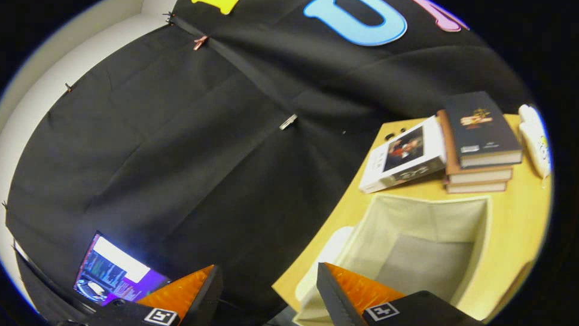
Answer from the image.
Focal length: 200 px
How much more depth does pixel (x=115, y=123) have than the storage box near (x=420, y=246)? 34.9 cm
camera to pixel (x=225, y=64) distance pls 96.4 cm
depth from camera for the screen near (x=115, y=273) 38.2 cm
What distance separates pixel (x=234, y=201) from the camera? 83.0 cm
Kindly provide the distance between the screen near (x=115, y=273) and pixel (x=234, y=201). 64.6 cm
How much more distant than pixel (x=195, y=111) is pixel (x=277, y=120)? 19.5 cm
